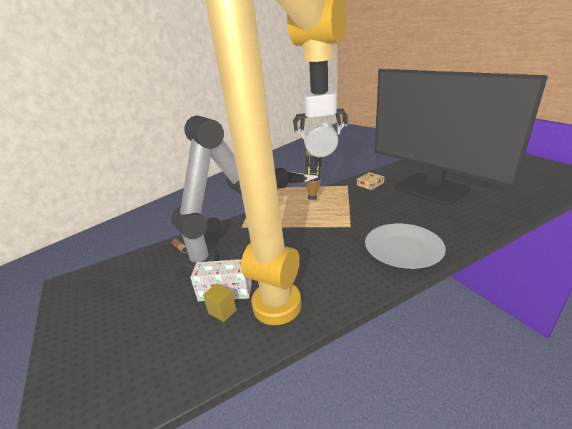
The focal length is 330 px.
extra camera distance the point at (x=311, y=181) compared to the can seen at (x=321, y=139): 26.1 cm
closer to viewer the point at (x=386, y=136) vs the monitor seen at (x=456, y=126): the monitor seen at (x=456, y=126)
depth at the block seen at (x=219, y=302): 72.5 cm
camera-to-box seen at (x=370, y=181) distance: 124.8 cm
nearer to lens (the point at (x=179, y=402) / the point at (x=479, y=371)): the point at (x=179, y=402)
camera-nearest of the point at (x=392, y=169) and the point at (x=215, y=293): the point at (x=215, y=293)
